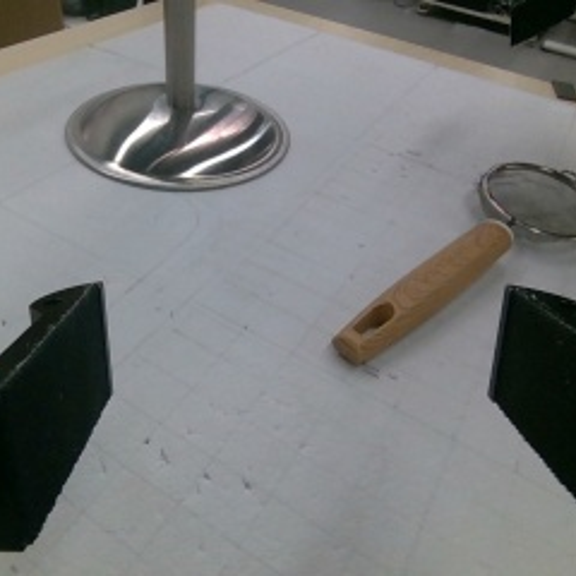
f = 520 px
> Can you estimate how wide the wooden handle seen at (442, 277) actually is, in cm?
2 cm
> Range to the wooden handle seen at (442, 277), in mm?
242 mm
